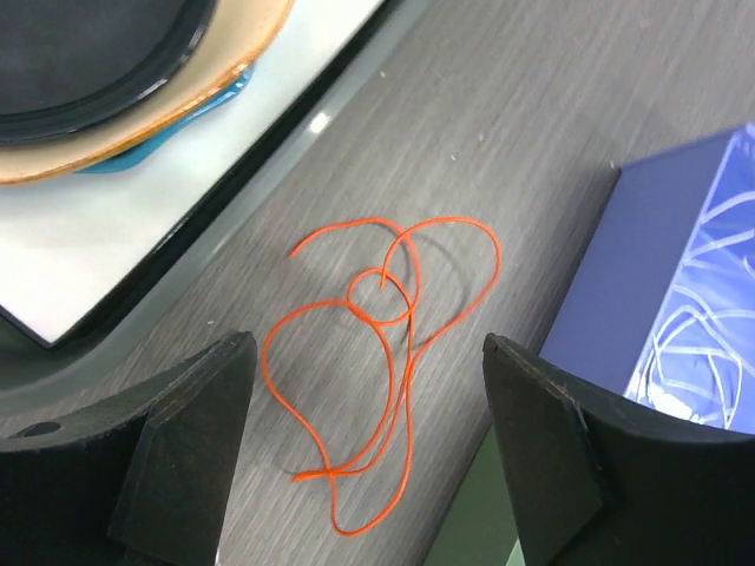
Relative to the end effector, the black plate located at column 79, row 59 falls on the left.
Counting only the direction the gripper points, the black plate located at column 79, row 59 is ahead of the jaw tips by 7 centimeters.
